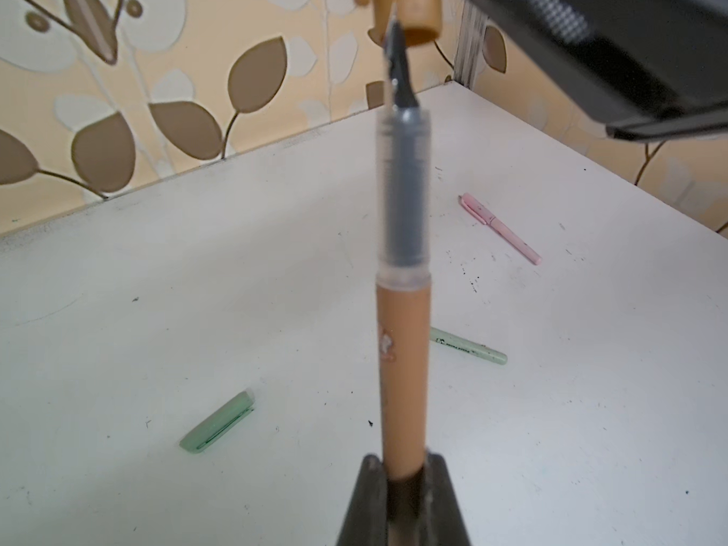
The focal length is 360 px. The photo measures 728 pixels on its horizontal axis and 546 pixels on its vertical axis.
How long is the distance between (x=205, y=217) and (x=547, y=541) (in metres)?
0.48

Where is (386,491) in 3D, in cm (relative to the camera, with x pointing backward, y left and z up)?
(-8.2, -0.6, -4.7)

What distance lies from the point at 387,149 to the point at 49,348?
1.443 feet

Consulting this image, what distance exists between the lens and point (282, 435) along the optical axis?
0.31 metres

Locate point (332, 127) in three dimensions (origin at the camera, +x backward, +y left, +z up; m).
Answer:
(-0.614, 0.049, 0.230)

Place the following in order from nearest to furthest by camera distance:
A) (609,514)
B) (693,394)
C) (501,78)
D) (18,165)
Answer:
(609,514) < (693,394) < (18,165) < (501,78)

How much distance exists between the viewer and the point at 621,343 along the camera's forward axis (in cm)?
34.6

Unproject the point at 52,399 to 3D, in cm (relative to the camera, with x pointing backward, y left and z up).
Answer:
(-34.3, 26.5, -10.2)

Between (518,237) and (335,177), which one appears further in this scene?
(335,177)

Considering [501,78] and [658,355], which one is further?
[501,78]

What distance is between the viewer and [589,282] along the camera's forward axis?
39.5 centimetres

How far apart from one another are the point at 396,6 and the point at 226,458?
323 millimetres

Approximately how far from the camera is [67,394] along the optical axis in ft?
1.14

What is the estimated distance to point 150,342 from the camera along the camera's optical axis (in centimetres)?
37.3

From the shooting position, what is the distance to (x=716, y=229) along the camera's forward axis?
1.591ft

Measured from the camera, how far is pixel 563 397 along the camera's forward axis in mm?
315

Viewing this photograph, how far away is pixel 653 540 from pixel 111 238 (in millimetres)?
603

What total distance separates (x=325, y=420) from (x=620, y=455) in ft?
0.83

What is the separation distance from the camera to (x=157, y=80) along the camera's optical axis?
1.601 ft

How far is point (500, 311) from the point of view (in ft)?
1.23

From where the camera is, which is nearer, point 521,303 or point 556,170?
point 521,303

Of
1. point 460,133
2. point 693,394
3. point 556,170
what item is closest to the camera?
point 693,394

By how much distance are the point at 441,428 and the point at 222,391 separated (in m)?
0.20
